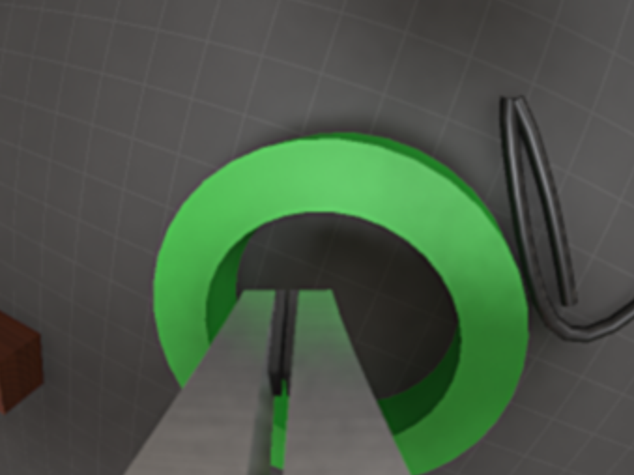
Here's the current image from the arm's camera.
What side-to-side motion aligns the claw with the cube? left: 13.2 centimetres
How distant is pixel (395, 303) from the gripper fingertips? approx. 5.2 centimetres
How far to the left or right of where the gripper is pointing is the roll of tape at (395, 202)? right: 2.5 centimetres
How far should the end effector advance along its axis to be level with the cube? approx. 2.5 centimetres
